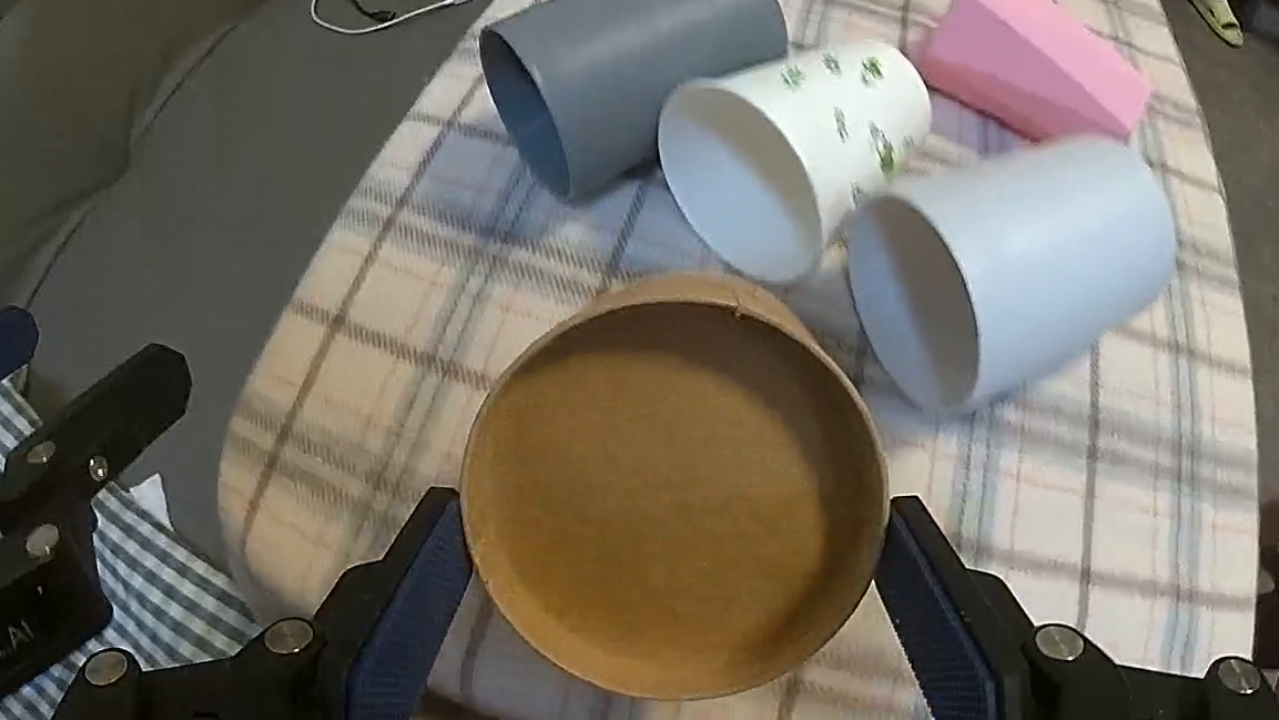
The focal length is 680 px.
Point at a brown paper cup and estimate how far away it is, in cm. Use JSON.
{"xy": [677, 503], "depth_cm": 11.3}
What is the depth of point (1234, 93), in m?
1.063
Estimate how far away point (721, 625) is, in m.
0.113
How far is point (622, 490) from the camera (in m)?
0.114
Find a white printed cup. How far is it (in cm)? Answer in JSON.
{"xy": [785, 153], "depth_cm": 19.3}
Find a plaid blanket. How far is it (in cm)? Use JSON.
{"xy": [1063, 530], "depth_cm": 19.5}
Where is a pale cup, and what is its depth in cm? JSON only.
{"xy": [1007, 264], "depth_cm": 16.7}
